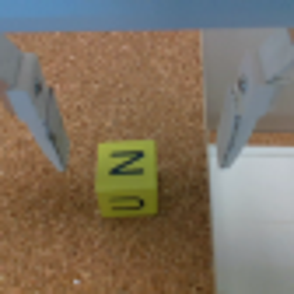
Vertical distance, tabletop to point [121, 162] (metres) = 0.03
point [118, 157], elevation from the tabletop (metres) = 0.03
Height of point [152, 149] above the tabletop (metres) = 0.03
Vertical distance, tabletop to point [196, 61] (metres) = 0.00
